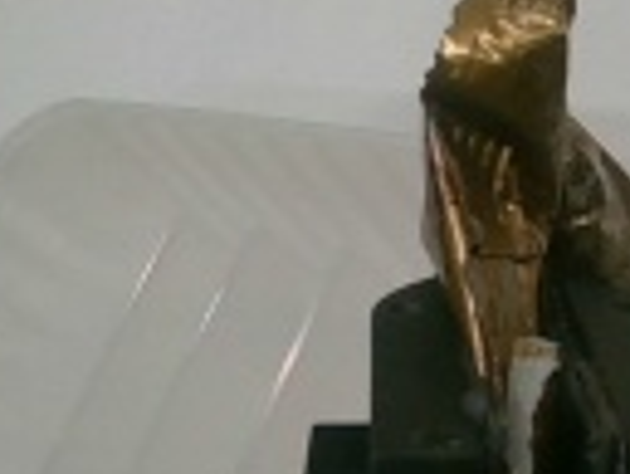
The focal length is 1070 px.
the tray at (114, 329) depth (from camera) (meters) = 0.282
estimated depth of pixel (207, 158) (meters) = 0.254
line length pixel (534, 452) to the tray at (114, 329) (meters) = 0.207
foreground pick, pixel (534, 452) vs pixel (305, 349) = pixel (534, 452)
